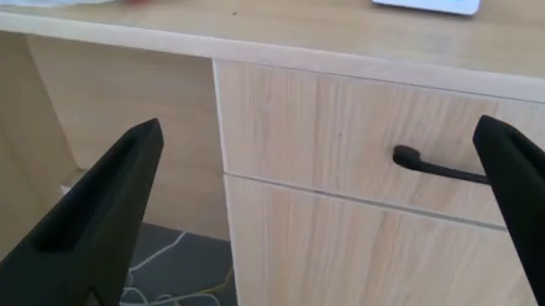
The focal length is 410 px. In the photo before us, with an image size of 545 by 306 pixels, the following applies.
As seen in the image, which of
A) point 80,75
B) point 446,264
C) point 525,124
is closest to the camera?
point 525,124

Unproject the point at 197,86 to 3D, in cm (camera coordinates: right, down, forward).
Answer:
(-17.2, -15.1, 93.2)

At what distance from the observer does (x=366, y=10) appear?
1.132ft

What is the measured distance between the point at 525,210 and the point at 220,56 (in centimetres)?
26.3

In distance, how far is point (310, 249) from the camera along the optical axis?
46.4cm

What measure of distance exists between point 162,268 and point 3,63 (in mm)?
673

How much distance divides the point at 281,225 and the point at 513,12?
30.5 centimetres

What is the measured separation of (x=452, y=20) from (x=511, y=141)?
26.1cm

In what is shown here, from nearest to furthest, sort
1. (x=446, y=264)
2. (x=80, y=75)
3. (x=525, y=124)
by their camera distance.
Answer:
(x=525, y=124)
(x=446, y=264)
(x=80, y=75)

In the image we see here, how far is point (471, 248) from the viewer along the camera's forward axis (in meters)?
0.40

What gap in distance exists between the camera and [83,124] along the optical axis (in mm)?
1135

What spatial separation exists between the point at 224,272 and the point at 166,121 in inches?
18.31

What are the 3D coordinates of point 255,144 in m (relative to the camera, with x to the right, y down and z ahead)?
(-0.016, -0.007, 0.379)

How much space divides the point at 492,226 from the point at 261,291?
30.3 centimetres

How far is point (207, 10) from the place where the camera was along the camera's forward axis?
345 mm

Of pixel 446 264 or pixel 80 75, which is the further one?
pixel 80 75

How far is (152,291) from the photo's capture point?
1.16m

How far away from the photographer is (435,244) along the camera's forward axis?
0.41 m

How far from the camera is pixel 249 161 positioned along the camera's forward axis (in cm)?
39.5

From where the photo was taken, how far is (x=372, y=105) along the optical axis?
31.7 centimetres

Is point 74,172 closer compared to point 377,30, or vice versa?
point 377,30

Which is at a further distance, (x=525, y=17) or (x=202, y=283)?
(x=202, y=283)

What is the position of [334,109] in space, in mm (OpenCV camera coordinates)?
(51, -36, 329)
